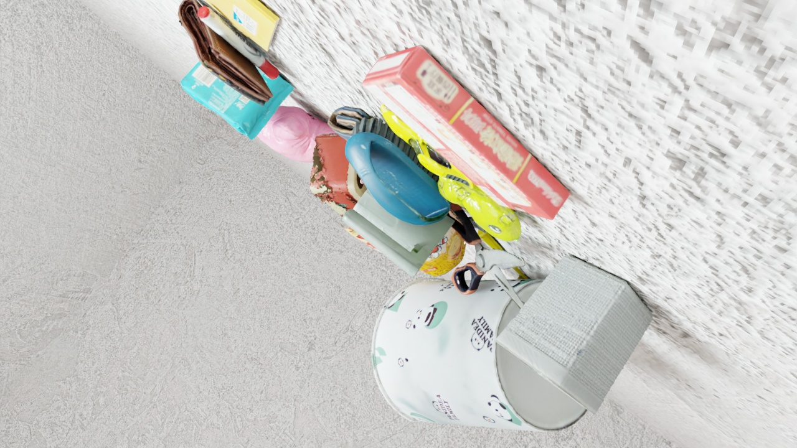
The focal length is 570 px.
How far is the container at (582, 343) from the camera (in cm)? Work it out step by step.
Opposite edges: (620, 277), (545, 379)
Actual span ≈ 12.2 cm
Apparent span = √((620 − 545)² + (379 − 277)²) = 127 px
Distance = focal length × actual span ÷ apparent span = 570 × 12.2 ÷ 127 = 54.8 cm
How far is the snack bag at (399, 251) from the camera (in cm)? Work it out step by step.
Opposite edges: (342, 216), (447, 232)
Actual span ≈ 15.1 cm
Apparent span = √((447 − 342)² + (232 − 216)²) = 106 px
Distance = focal length × actual span ÷ apparent span = 570 × 15.1 ÷ 106 = 81.2 cm
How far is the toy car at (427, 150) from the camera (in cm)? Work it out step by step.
Opposite edges: (379, 107), (469, 185)
Actual span ≈ 10.0 cm
Apparent span = √((469 − 379)² + (185 − 107)²) = 119 px
Distance = focal length × actual span ÷ apparent span = 570 × 10.0 ÷ 119 = 47.9 cm
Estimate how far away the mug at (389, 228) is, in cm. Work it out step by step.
Opposite edges: (362, 195), (433, 249)
Actual span ≈ 10.4 cm
Apparent span = √((433 − 362)² + (249 − 195)²) = 89 px
Distance = focal length × actual span ÷ apparent span = 570 × 10.4 ÷ 89 = 66.6 cm
